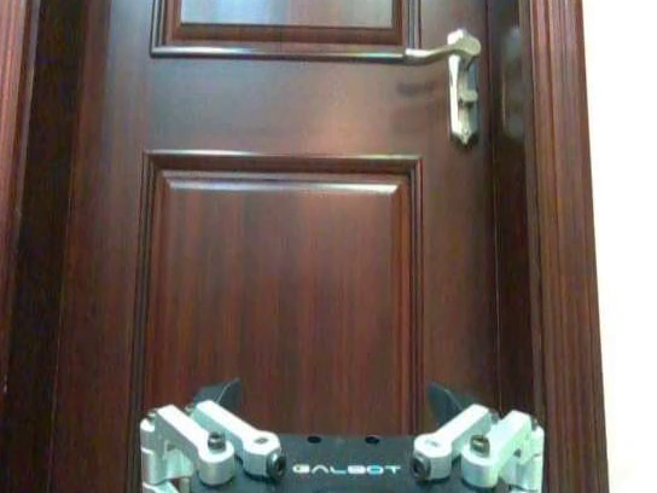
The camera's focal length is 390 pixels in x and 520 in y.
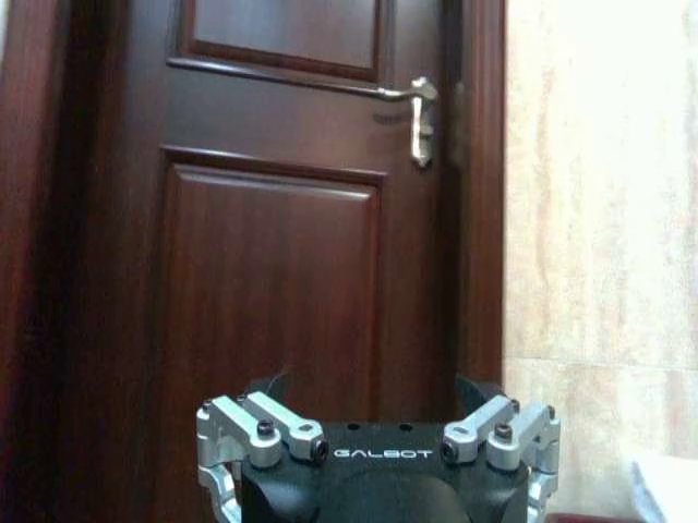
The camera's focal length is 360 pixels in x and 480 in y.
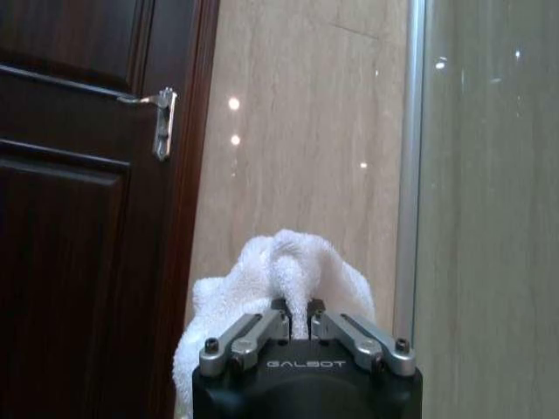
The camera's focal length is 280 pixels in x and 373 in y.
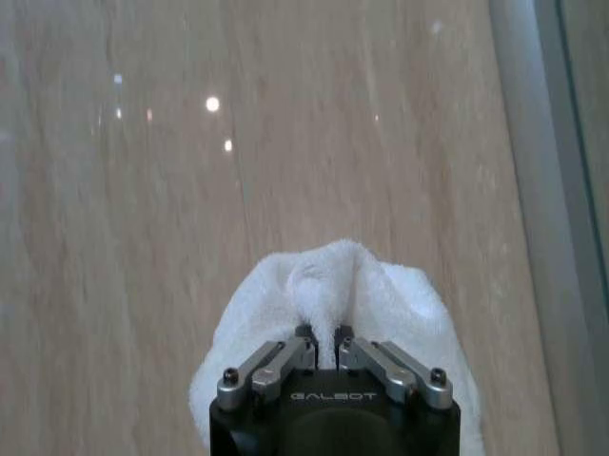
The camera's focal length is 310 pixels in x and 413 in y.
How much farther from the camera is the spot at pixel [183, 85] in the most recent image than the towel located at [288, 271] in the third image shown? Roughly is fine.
8 centimeters
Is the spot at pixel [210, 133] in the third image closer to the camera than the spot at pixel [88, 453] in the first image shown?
Nope
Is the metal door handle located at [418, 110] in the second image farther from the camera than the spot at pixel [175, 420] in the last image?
Yep
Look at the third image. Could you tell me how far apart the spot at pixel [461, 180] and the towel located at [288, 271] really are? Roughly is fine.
54 centimeters
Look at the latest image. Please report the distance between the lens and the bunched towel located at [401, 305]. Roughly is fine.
22 centimeters
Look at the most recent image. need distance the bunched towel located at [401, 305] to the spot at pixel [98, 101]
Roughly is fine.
28 centimeters
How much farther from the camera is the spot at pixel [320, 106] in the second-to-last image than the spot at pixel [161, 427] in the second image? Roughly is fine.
10 centimeters
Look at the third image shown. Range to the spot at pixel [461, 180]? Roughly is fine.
59 centimeters
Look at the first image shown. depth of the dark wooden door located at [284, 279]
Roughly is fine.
60 centimeters
